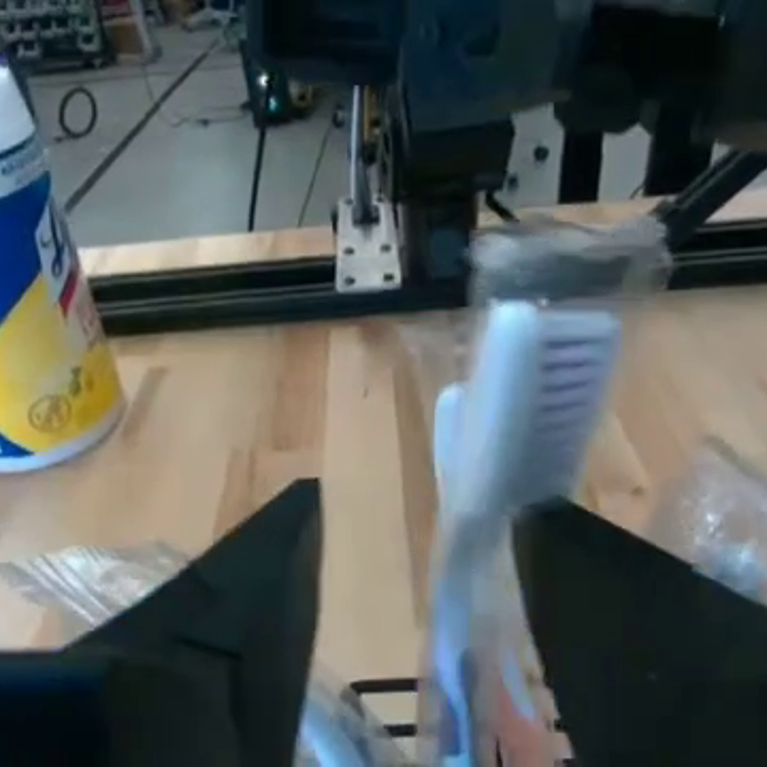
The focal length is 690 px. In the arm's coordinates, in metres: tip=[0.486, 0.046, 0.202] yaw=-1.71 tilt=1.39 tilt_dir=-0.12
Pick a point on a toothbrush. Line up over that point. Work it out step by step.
Toothbrush: at (508, 461)
Going straight down, the gripper lands: below the image
Offset right in the image ≈ 0.014 m
Offset up in the image ≈ 0.002 m
Image right, in the arm's axes = (cos(yaw), sin(yaw)) = (cos(-1.71), sin(-1.71)) = (-0.139, -0.990)
Image up, in the arm's axes = (-sin(yaw), cos(yaw)) = (0.990, -0.139)
Move = offset right * image right + offset up * image up = 0.014 * (-0.139, -0.990) + 0.002 * (0.990, -0.139) = (0.000, -0.014) m
Target = tip + move = (0.486, 0.046) + (0.000, -0.014) = (0.486, 0.032) m
Distance to move = sqrt(0.000^2 + (-0.014)^2) = 0.014 m
Lined up already (within 0.02 m)? 0.014 < 0.02, so yes
